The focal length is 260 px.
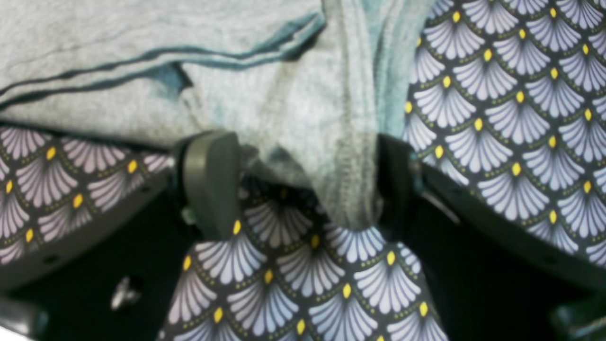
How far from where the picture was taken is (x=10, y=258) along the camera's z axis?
4.54 inches

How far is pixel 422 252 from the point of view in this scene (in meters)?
0.077

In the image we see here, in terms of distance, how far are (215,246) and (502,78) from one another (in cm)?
17.7

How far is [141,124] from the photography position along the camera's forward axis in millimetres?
104

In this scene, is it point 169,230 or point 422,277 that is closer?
point 169,230

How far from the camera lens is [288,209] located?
128 mm

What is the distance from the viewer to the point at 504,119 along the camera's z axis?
0.459ft

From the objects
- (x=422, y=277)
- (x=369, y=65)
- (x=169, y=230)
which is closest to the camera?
(x=169, y=230)

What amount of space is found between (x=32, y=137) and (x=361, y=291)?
17.6cm

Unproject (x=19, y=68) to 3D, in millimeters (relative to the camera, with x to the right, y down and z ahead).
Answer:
(-119, -43, 106)

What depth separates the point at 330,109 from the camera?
10.0 centimetres

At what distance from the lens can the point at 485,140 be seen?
138 mm

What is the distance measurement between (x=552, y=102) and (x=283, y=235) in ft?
0.537

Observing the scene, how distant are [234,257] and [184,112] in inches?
2.71

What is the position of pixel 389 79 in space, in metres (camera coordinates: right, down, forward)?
(0.038, -0.040, 0.113)

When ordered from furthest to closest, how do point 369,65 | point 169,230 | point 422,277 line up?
point 422,277, point 369,65, point 169,230

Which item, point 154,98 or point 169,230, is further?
point 154,98

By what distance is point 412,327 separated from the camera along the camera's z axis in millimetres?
123

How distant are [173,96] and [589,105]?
21.6 cm

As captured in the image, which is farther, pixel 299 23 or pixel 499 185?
pixel 499 185

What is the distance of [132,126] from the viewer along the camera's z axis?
105mm

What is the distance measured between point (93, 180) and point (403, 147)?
5.48 inches

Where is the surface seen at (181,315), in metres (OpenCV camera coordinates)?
(-0.055, 0.065, 0.116)
